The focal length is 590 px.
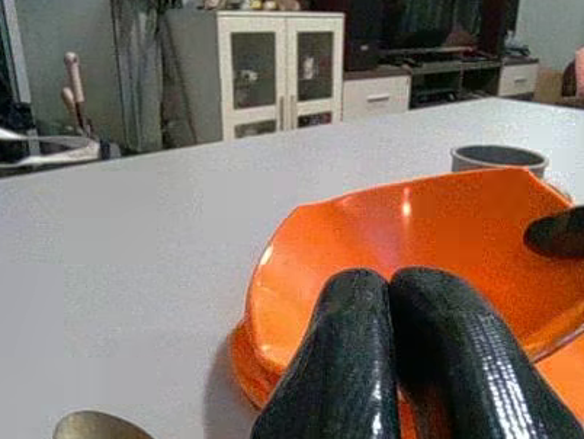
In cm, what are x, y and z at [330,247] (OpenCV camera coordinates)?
(2.3, 1.7, 34.9)

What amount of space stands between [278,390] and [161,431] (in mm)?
217

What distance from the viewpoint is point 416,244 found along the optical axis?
0.348 metres

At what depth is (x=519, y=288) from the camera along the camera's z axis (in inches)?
11.95

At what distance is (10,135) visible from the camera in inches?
32.14

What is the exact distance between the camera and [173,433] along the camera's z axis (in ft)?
0.871

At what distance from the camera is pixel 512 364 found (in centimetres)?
6.5

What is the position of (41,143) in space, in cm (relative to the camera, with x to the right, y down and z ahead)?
(-33.2, -10.1, 81.9)

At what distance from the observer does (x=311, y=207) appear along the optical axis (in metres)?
0.357

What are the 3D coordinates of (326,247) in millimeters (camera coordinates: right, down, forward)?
(21, 17, 349)

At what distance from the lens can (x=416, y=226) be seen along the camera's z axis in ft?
1.151

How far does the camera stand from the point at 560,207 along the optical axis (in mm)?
302

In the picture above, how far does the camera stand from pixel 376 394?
2.48 inches
